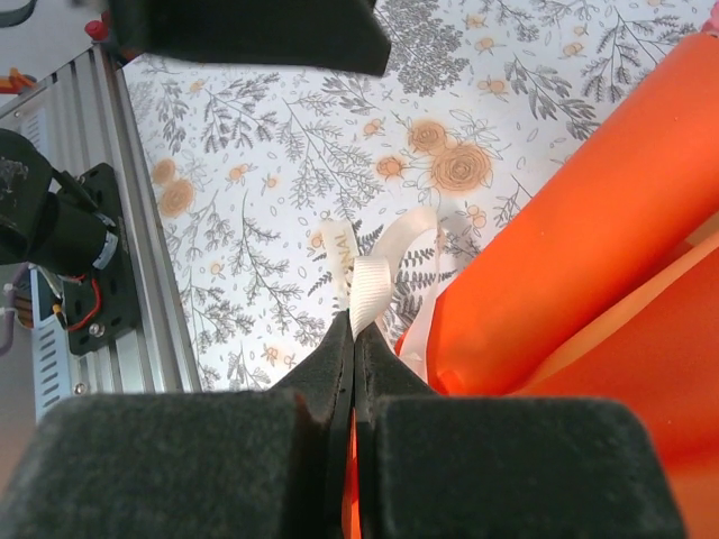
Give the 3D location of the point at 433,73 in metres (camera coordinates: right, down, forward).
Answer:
(0.061, -0.166, 0.377)

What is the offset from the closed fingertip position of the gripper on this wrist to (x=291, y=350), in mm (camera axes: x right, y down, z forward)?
(-50, 43, 179)

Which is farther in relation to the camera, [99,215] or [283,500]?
[99,215]

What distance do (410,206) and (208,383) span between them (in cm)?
20.8

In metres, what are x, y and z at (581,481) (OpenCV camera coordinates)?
(0.015, 0.015, 0.030)

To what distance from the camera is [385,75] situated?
15.44 inches

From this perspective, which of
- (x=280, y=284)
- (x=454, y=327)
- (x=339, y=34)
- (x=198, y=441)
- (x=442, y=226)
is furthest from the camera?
(x=280, y=284)

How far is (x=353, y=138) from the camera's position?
380mm

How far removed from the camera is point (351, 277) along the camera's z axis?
334 millimetres

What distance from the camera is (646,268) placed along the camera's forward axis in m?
0.214

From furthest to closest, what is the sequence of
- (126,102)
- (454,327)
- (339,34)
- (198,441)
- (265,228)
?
(126,102) → (265,228) → (454,327) → (339,34) → (198,441)

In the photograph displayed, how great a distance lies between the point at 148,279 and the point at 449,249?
0.885 feet

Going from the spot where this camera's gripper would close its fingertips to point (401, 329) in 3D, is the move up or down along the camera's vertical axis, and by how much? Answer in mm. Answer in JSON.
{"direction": "down", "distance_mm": 24}

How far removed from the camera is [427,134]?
357 mm

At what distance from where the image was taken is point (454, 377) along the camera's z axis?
0.767ft

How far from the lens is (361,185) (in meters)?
0.360

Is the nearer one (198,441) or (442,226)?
(198,441)

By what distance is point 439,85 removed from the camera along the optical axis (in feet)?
1.213

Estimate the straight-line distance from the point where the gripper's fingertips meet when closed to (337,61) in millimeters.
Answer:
90

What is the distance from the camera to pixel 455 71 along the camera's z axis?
370mm

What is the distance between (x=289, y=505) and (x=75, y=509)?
0.016m

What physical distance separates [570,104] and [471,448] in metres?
0.355

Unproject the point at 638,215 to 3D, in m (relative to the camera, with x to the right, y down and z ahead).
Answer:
(0.133, -0.025, 0.211)

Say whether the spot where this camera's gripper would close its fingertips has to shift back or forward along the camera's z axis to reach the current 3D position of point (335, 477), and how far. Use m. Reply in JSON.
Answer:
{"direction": "back", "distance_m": 0.093}

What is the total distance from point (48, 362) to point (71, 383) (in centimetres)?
4.0

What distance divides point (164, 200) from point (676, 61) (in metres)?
0.411

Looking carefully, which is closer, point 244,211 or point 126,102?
point 244,211
